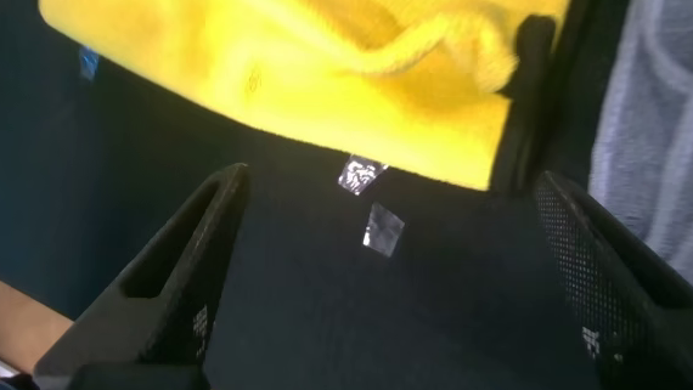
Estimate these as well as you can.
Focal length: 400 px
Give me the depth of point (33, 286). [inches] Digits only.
13.8

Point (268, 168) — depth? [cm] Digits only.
23.6

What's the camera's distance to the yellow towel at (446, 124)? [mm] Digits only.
179

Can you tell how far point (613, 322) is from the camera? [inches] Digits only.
3.2

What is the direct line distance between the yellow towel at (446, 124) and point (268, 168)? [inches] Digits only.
4.3

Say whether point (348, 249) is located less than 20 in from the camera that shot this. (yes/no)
Yes.

